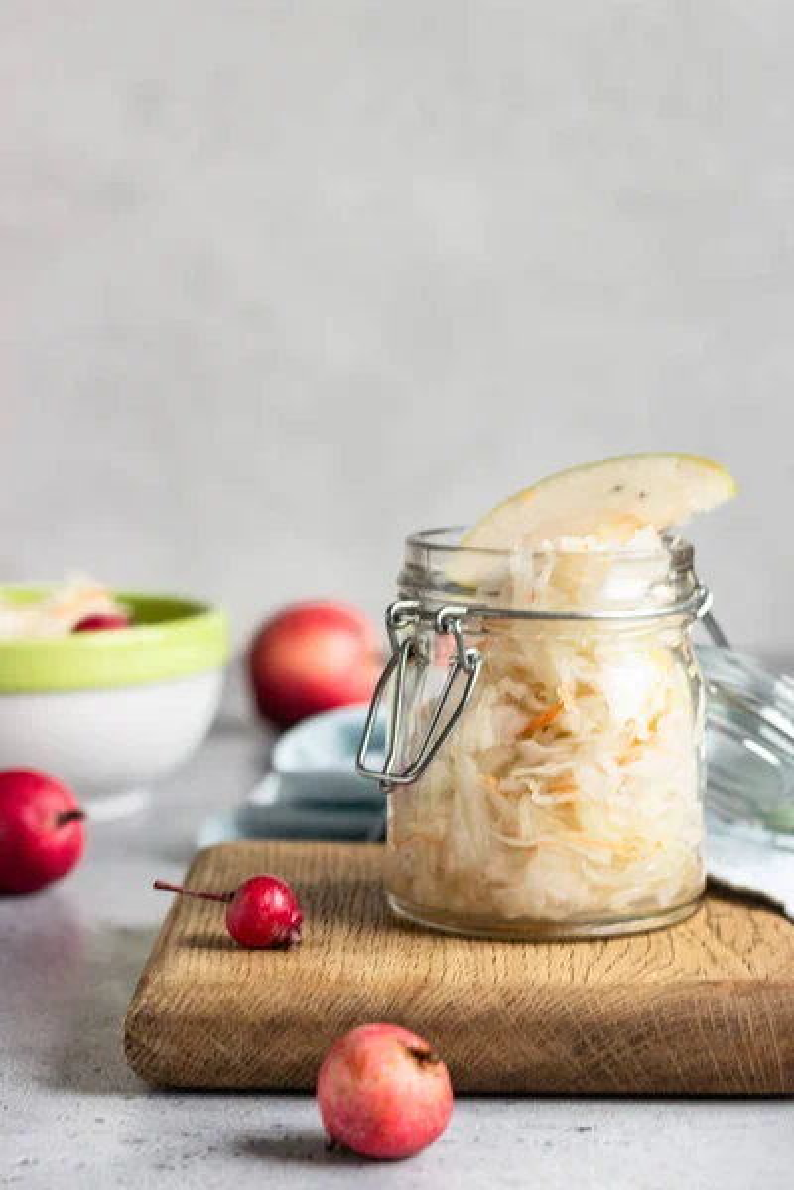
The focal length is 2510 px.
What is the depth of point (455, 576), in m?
0.658
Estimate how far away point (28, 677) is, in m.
0.882
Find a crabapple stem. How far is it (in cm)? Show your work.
Pixel: (193, 893)
Edges: (153, 885), (233, 899)
Size in the image = √((233 − 153)² + (899 − 885)²) = 81 px
True size ≈ 2.2 cm
Depth = focal length × true size ÷ size in the image = 2510 × 2.2 ÷ 81 = 68.2 cm
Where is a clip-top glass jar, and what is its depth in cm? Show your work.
Pixel: (542, 736)
Edges: (542, 935), (550, 550)
Size in the image = √((550 − 542)² + (935 − 550)²) = 385 px
True size ≈ 10.0 cm
Depth = focal length × true size ÷ size in the image = 2510 × 10.0 ÷ 385 = 65.2 cm
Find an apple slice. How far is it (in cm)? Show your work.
Pixel: (594, 506)
Edges: (449, 564), (727, 471)
Size in the image = √((727 − 449)² + (564 − 471)²) = 293 px
True size ≈ 7.7 cm
Depth = focal length × true size ÷ size in the image = 2510 × 7.7 ÷ 293 = 66.0 cm
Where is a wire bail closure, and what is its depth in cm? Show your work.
Pixel: (471, 669)
Edges: (368, 713), (701, 586)
Size in the image = √((701 − 368)² + (713 − 586)²) = 356 px
True size ≈ 9.5 cm
Depth = focal length × true size ÷ size in the image = 2510 × 9.5 ÷ 356 = 67.0 cm
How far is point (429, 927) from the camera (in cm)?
66.3
